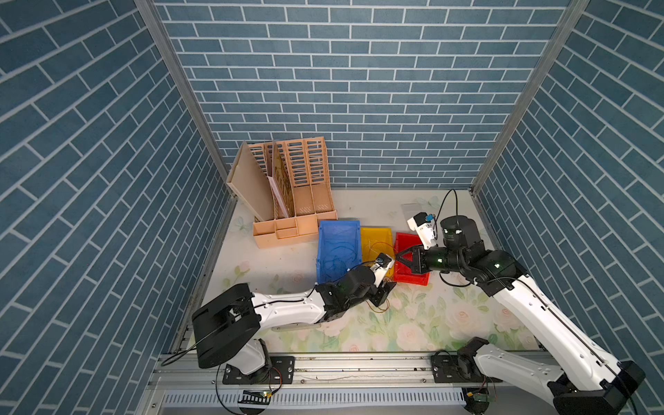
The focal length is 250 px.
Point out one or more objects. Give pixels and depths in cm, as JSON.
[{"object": "small green circuit board", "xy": [482, 397], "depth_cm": 71.7}, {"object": "pink framed printed board", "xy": [278, 181], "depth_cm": 90.4}, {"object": "aluminium mounting rail", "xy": [323, 383], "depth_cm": 73.7}, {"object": "peach desk file organizer", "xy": [304, 164], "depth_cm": 111.6}, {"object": "beige folder board", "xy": [247, 175], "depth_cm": 99.0}]
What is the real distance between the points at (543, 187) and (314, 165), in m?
0.86
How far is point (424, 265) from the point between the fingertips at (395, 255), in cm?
10.4
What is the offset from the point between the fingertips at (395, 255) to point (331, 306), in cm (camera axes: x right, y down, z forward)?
-17.2, 10.1, -10.7
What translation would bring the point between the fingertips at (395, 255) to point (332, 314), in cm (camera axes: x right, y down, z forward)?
-16.9, 12.0, -10.4
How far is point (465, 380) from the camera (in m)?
0.72
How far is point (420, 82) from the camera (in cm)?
88.4
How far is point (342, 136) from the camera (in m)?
1.04
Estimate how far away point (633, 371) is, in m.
0.39
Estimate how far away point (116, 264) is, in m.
0.62
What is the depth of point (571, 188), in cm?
74.5
